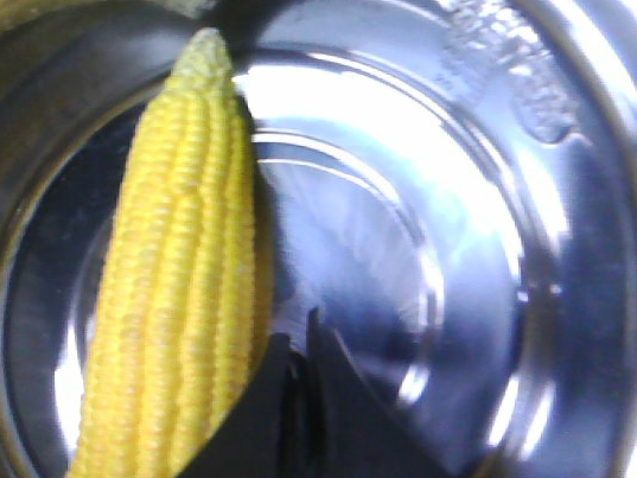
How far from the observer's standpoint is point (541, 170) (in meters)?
0.163

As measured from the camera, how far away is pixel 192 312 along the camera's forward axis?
14.6 cm

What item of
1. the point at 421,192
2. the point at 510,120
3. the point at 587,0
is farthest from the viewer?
the point at 421,192

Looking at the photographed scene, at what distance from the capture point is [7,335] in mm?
198

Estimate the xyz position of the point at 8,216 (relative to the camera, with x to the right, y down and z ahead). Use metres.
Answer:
(-0.106, -0.008, 0.197)

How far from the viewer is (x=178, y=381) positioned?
139mm

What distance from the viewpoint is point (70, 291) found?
7.91 inches

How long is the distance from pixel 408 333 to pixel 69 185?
0.413 feet

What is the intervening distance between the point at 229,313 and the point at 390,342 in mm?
58

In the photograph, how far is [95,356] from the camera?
0.147m

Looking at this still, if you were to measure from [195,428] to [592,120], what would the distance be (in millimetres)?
120

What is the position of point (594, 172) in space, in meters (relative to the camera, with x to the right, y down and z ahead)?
(0.068, -0.017, 0.148)

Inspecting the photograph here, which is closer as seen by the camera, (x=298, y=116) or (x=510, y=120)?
(x=510, y=120)

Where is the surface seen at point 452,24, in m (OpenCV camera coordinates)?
(0.037, -0.060, 0.163)

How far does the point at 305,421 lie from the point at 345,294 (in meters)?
0.086

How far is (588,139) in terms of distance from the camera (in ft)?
0.485

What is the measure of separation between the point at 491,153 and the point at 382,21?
0.052m

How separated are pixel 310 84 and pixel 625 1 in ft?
0.318

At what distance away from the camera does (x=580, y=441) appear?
5.61 inches

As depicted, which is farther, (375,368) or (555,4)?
(375,368)

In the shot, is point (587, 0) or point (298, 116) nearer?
point (587, 0)

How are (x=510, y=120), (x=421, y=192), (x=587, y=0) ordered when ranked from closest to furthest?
(x=587, y=0)
(x=510, y=120)
(x=421, y=192)

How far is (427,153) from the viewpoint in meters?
0.186
